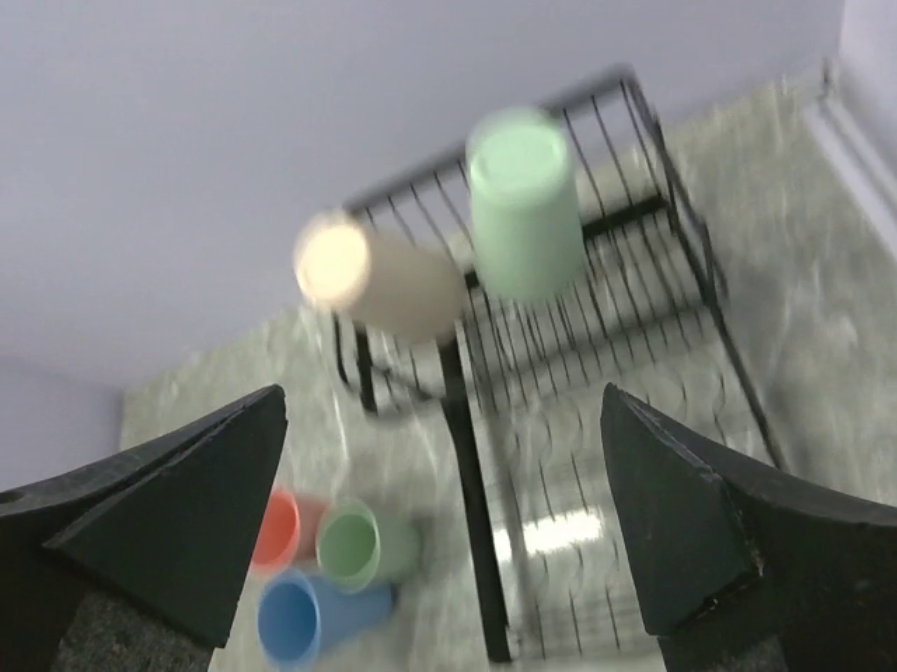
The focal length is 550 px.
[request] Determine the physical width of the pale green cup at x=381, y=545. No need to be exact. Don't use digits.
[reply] Eight centimetres
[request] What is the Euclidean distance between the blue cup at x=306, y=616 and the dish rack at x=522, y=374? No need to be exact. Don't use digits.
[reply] Thirty-five centimetres
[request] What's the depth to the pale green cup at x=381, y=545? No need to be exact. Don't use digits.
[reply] Fifty-four centimetres
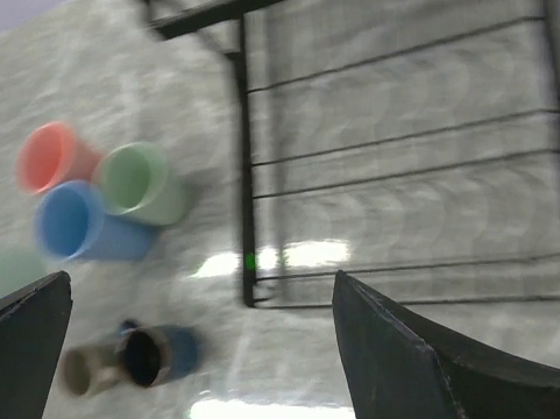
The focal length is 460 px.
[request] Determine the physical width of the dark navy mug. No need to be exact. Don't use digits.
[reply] Six centimetres
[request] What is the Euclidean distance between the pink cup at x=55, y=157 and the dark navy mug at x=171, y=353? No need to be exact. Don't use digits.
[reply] Twenty-seven centimetres
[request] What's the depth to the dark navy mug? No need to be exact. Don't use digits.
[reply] Forty-eight centimetres
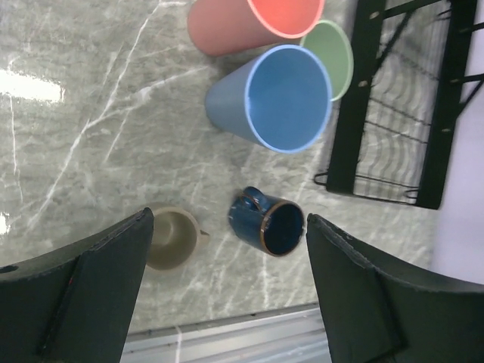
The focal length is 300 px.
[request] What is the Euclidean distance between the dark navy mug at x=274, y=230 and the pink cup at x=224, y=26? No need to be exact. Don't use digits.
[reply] Twenty-three centimetres
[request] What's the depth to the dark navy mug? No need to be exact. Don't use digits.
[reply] Thirty-seven centimetres
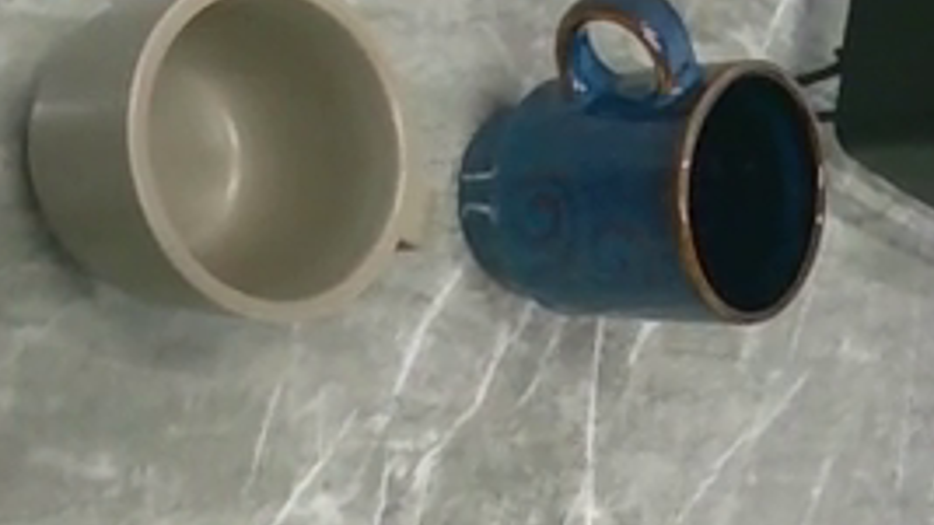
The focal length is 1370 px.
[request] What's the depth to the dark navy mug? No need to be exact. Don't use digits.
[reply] Thirty-two centimetres
